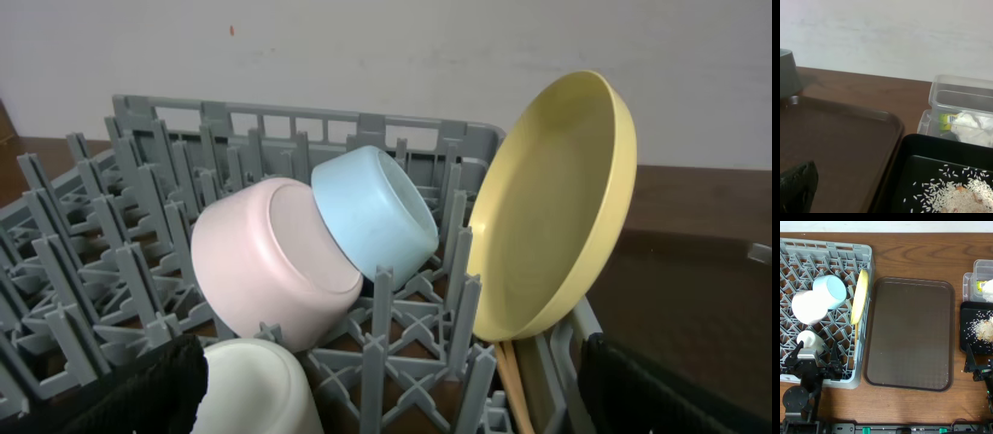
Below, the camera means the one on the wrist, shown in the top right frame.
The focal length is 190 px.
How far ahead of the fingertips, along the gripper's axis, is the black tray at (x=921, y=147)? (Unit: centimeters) Estimated 19.6 centimeters.
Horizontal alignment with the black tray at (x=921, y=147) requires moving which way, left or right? Right.
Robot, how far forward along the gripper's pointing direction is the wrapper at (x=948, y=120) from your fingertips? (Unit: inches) 10.1 inches ahead.
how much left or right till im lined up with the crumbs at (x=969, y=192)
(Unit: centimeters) It's 8.8 centimeters to the right.
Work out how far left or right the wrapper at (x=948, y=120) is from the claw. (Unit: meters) My estimate is 0.077 meters to the right.
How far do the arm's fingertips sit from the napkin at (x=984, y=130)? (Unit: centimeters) I'd put it at 27.5 centimeters.
